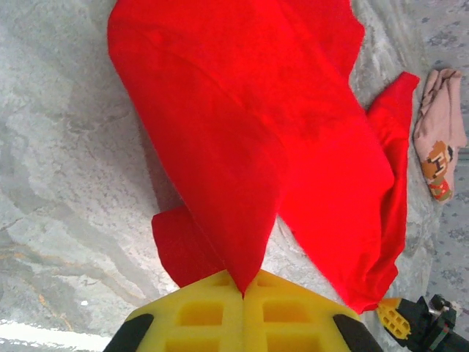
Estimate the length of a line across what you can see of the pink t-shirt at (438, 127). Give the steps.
True size ≈ 30.5 cm
Edges: (434, 70), (444, 200)
Size in the image = √((444 - 434)² + (200 - 70)²) = 130 px
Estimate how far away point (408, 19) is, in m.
0.544
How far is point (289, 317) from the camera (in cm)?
7.2
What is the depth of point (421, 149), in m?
0.590
